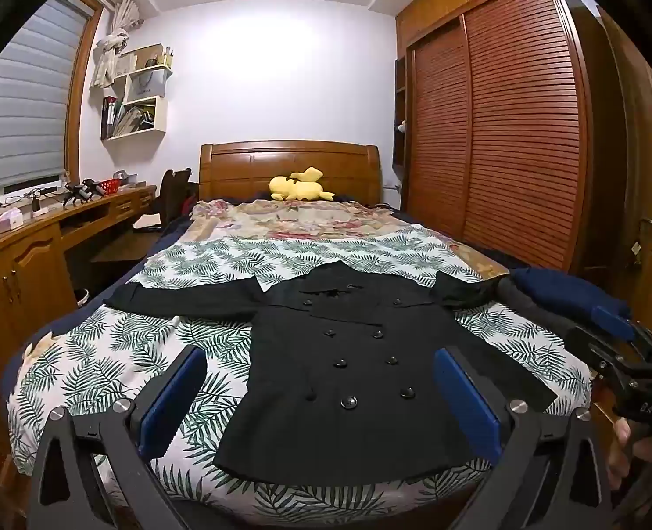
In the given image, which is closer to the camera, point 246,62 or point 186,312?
point 186,312

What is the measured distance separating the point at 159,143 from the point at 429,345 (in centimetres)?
221.0

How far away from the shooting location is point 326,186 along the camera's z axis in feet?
6.457

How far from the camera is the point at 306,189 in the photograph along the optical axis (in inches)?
70.98

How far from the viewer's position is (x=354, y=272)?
2.561 feet

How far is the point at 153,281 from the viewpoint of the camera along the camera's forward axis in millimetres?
699

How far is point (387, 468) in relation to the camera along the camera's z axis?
232mm

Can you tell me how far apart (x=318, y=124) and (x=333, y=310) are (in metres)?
1.743

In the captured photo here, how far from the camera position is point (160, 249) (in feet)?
3.336

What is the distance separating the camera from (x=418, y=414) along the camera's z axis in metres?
0.310

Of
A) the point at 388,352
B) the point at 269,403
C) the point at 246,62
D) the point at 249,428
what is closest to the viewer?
the point at 249,428

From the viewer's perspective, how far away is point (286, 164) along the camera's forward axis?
188.9cm

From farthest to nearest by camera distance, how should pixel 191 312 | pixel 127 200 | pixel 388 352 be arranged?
pixel 127 200 > pixel 191 312 > pixel 388 352

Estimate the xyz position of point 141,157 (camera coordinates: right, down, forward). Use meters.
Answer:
(-1.453, -0.870, 1.669)

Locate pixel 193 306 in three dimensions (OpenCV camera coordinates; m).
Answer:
(-0.299, 0.092, 0.557)

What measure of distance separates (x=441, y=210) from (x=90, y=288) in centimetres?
203.0

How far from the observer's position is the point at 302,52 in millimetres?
1635

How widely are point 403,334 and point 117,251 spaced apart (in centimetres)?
144.7

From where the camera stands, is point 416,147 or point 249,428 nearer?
point 249,428

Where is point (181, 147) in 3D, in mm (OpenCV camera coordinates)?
(-1097, -913, 1732)

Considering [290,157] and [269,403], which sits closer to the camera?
[269,403]

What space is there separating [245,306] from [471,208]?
1.133 metres

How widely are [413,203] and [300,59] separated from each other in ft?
4.664
